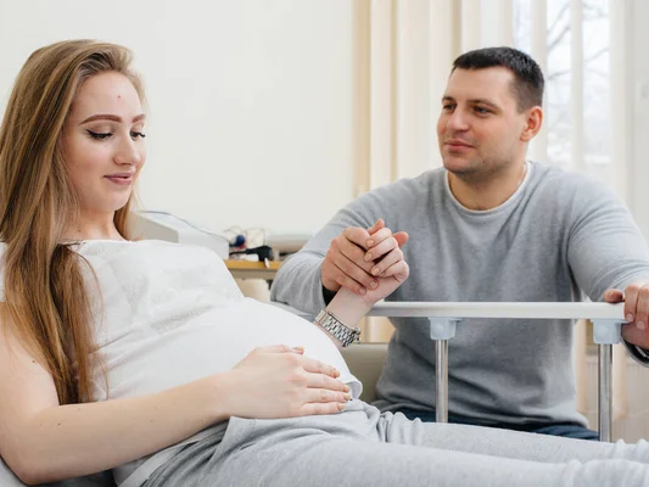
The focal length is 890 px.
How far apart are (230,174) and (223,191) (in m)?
0.07

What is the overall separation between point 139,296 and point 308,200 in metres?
2.20

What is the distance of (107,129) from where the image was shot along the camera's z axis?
1282mm

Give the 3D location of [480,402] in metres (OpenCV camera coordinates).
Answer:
(0.31, 0.31, 1.77)

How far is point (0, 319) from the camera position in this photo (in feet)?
3.51

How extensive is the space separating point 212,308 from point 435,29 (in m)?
2.43

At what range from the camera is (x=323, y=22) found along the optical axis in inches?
135

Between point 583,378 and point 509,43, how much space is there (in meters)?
1.23

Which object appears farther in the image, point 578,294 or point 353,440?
point 578,294

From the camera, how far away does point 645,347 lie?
1.43m

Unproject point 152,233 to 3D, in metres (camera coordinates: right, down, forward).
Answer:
(-0.44, -0.03, 2.30)

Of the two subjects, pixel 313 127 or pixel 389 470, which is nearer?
pixel 389 470

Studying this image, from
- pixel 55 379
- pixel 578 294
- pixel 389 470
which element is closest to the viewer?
pixel 389 470

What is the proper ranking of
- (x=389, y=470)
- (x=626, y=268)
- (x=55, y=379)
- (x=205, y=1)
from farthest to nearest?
(x=205, y=1), (x=626, y=268), (x=55, y=379), (x=389, y=470)

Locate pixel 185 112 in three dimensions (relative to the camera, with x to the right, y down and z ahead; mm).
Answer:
(-470, -443, 3015)

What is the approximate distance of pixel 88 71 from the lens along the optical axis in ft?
4.20

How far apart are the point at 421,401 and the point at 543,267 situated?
14.4 inches

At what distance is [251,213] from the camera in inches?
126

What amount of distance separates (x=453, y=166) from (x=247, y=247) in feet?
4.09

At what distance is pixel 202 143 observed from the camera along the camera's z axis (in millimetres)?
3059

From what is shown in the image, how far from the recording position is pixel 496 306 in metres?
1.36

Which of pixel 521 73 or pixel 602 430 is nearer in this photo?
pixel 602 430

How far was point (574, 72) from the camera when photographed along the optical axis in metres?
3.16
